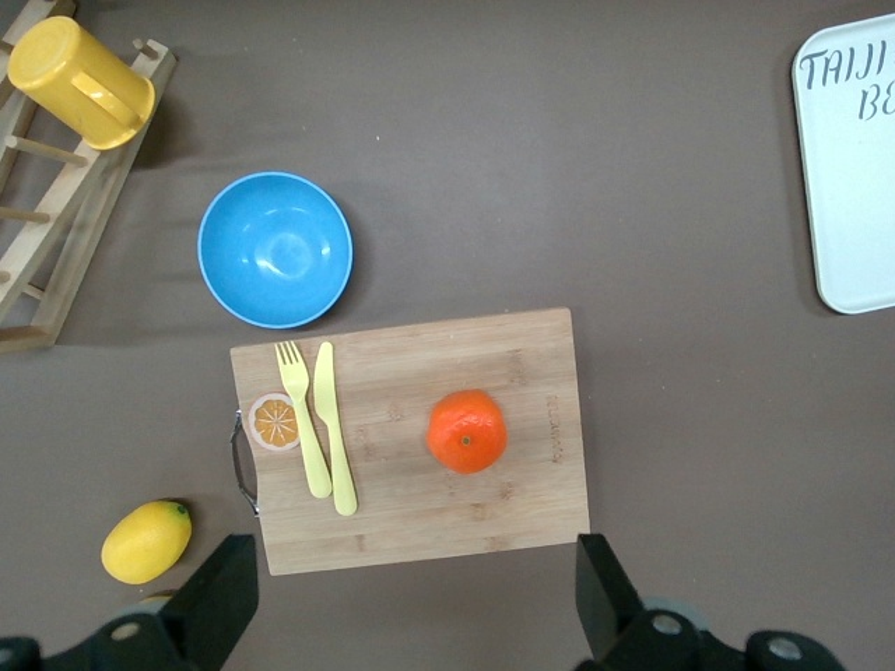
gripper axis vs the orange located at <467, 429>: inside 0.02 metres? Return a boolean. false
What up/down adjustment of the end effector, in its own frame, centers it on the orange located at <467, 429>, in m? 0.040 metres down
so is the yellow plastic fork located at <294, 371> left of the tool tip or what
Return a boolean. true
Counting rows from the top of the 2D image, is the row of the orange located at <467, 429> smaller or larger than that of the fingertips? smaller
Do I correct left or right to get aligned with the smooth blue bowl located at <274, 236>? left
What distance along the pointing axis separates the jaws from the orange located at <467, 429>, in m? 0.302 metres
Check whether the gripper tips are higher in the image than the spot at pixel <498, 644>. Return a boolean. true
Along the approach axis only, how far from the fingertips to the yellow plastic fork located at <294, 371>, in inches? 13.9 inches
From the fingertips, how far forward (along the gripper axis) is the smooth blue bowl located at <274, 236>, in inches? 13.8 inches
